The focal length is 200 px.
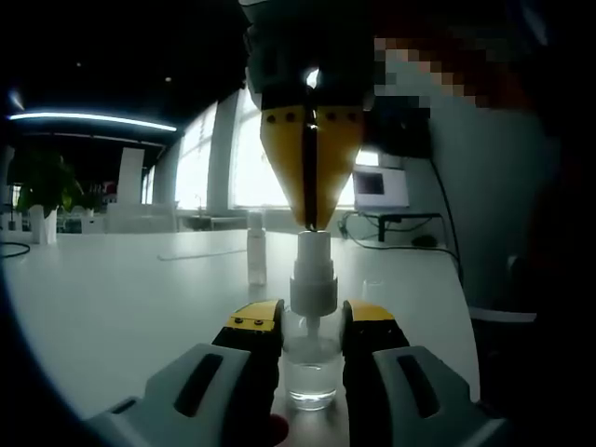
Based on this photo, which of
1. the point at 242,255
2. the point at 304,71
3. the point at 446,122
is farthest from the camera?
the point at 446,122

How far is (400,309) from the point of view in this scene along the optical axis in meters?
0.21

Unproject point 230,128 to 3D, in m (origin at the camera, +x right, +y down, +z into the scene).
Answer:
(-0.967, -1.215, 2.384)

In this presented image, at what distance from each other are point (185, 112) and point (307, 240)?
13.324 ft

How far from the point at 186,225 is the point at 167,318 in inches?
99.51

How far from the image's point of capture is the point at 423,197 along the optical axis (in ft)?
3.27

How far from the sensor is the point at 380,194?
0.96 metres

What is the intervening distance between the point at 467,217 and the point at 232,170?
7.864 feet

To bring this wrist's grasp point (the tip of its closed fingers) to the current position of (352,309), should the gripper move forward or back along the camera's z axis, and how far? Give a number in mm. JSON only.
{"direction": "back", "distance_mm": 33}

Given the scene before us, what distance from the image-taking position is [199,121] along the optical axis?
3046 millimetres

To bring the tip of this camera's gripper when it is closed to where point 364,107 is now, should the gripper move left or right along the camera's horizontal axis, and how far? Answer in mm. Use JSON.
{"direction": "right", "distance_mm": 33}

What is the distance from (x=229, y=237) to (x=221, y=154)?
6.889 ft

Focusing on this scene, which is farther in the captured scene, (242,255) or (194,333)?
(242,255)

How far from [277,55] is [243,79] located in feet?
9.88

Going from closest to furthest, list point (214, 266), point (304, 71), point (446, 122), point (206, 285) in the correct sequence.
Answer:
point (304, 71)
point (206, 285)
point (214, 266)
point (446, 122)

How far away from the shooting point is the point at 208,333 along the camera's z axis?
0.16 metres

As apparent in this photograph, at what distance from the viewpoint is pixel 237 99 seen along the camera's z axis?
2.32 metres

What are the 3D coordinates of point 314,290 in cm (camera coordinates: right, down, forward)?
(0.6, 3.2, 8.3)

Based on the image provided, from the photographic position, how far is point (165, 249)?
1.764 ft

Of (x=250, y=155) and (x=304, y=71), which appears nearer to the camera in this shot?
(x=304, y=71)

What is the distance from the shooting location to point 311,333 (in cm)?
7.9

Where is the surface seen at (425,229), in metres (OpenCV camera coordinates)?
(0.713, 0.071, 0.982)

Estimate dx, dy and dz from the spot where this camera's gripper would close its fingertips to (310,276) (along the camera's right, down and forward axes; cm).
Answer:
(0.7, -2.5, -4.0)

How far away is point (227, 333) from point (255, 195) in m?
2.06

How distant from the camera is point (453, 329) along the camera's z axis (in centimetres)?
13.4

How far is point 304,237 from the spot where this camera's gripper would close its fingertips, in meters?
0.06
